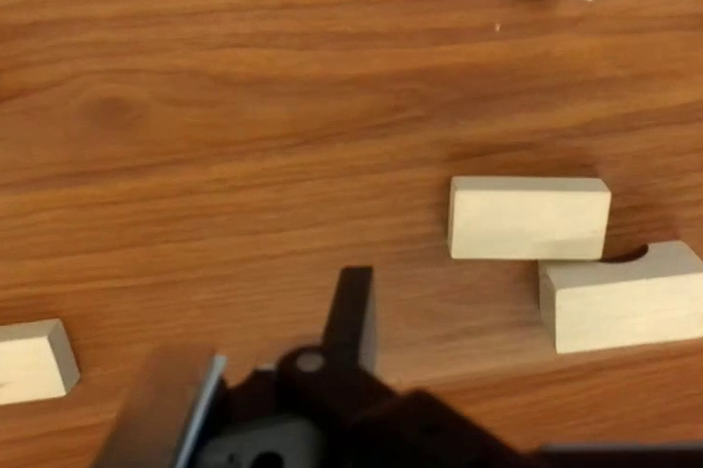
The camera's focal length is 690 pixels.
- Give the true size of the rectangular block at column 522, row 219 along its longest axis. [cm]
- around 6.2 centimetres
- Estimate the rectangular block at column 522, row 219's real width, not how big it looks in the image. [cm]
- It measures about 3.2 centimetres.
